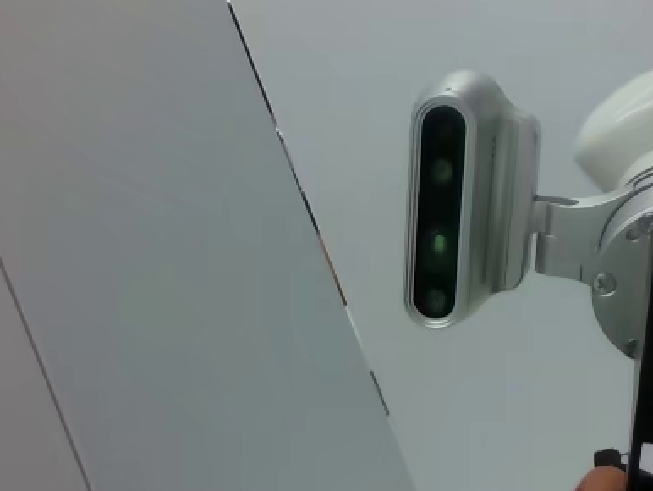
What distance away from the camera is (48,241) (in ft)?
2.167

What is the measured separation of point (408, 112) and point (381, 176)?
6.2cm

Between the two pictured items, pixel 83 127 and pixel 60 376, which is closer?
pixel 60 376

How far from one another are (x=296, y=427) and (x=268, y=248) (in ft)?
0.521

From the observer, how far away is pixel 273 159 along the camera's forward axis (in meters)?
0.949

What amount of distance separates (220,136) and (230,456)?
0.284 meters

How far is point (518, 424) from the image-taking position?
3.005ft

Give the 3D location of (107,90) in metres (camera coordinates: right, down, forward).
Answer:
(-0.162, -0.115, 0.770)

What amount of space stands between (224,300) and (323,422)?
0.487ft

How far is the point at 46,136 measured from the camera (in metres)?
0.694

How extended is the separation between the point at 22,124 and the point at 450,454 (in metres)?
0.494

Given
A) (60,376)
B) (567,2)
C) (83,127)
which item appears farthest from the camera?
(567,2)

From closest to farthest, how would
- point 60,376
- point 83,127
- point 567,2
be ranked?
point 60,376
point 83,127
point 567,2

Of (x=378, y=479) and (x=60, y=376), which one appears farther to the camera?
(x=378, y=479)

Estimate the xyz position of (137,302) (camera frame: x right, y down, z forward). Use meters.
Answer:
(-0.132, 0.040, 0.717)

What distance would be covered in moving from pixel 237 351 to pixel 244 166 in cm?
18.2

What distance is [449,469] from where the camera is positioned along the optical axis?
94.9 cm

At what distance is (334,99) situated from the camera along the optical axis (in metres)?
0.943

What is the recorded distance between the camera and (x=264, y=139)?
94.9cm

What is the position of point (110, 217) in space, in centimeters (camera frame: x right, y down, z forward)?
(-15.1, -2.0, 72.3)

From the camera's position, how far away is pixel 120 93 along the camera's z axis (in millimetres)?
783

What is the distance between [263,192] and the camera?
3.000ft
